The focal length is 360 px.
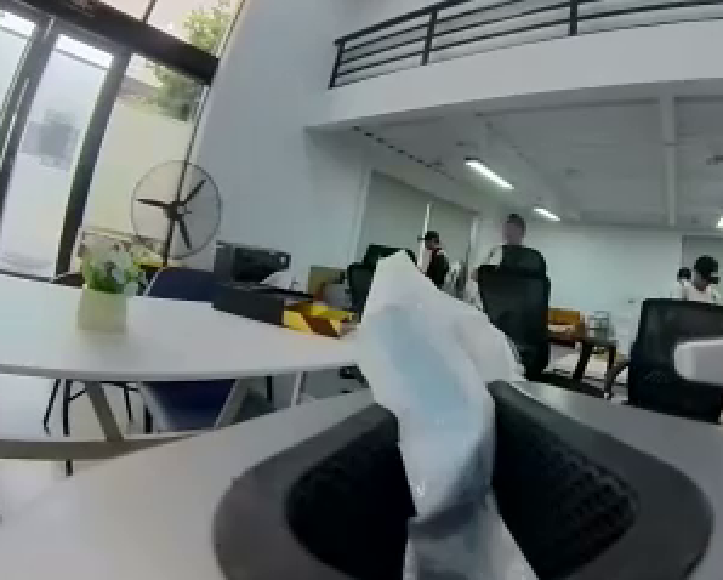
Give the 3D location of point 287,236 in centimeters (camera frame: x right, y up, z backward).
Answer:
(-91.5, 63.2, -454.9)

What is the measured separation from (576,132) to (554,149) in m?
0.592

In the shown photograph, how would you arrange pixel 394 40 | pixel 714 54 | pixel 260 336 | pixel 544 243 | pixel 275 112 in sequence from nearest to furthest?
pixel 260 336 < pixel 714 54 < pixel 394 40 < pixel 275 112 < pixel 544 243

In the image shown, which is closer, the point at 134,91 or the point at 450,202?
the point at 134,91

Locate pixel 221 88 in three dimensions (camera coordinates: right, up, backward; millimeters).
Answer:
(-1609, 2076, -3596)

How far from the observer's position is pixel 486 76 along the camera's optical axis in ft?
7.960

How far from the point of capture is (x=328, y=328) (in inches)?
42.19

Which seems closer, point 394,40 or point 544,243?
point 394,40

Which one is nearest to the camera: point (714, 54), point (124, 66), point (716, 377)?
point (716, 377)

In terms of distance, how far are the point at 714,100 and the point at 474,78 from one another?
6.610ft

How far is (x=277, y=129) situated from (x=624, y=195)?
496.7 centimetres

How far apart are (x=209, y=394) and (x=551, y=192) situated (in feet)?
18.401

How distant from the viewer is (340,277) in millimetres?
5115

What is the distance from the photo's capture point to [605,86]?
1769mm

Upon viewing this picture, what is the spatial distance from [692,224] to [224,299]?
22.818 ft

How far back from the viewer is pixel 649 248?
198.31 inches

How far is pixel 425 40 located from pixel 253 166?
2.355 m

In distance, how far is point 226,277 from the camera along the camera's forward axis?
3.370 m

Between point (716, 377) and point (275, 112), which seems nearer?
point (716, 377)

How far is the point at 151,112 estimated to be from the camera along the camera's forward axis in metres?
3.393

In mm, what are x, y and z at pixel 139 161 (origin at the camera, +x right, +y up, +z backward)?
(-2300, 1173, -3451)

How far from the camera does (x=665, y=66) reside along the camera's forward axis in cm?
145.4

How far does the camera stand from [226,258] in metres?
3.384
